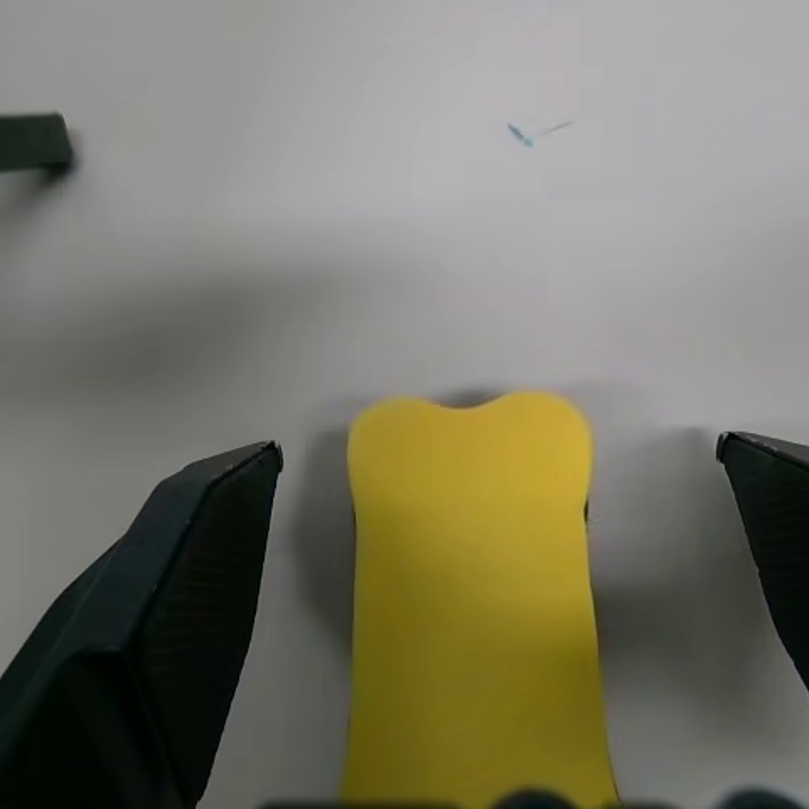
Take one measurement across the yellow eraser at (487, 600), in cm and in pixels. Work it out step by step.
True size ~ 3.1 cm
Endpoints: (353, 600), (594, 600)
Size in the image = 594 - 353 = 241 px
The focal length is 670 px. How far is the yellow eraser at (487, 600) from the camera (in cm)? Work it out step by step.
Depth = focal length * true size / size in the image = 670 * 3.1 / 241 = 8.6 cm
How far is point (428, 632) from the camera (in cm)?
8.5
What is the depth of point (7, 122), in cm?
11.9
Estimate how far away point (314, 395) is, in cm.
11.4
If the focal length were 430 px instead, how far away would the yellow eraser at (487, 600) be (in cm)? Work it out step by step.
Depth = focal length * true size / size in the image = 430 * 3.1 / 241 = 5.5 cm
